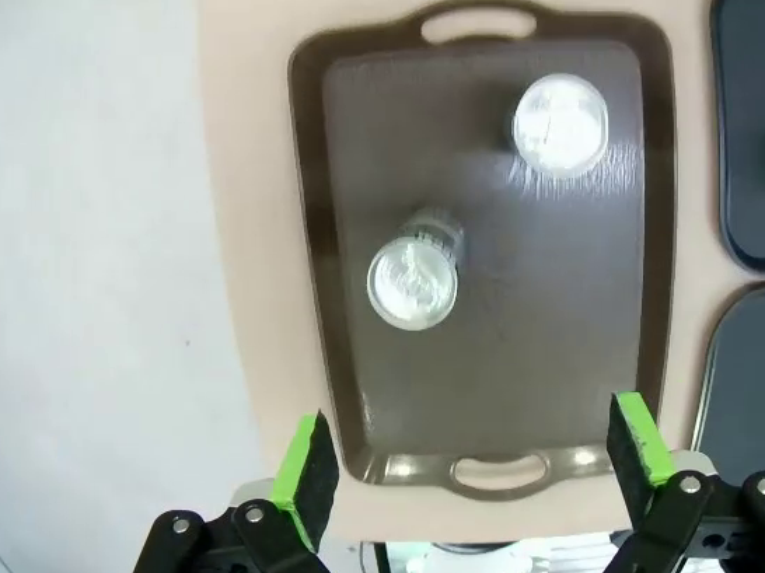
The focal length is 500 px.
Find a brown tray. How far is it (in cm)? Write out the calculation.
Location: (556, 325)
Edge pixels: (311, 260), (673, 235)
Size in pixels = sqrt((673 - 311)**2 + (260 - 235)**2) = 363 px
Actual size ~ 28.7 cm
Distance from the camera = focal length * actual size / size in pixels = 500 * 28.7 / 363 = 39.5 cm
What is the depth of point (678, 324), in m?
0.411
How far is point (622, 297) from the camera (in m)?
0.404
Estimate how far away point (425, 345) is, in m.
0.426
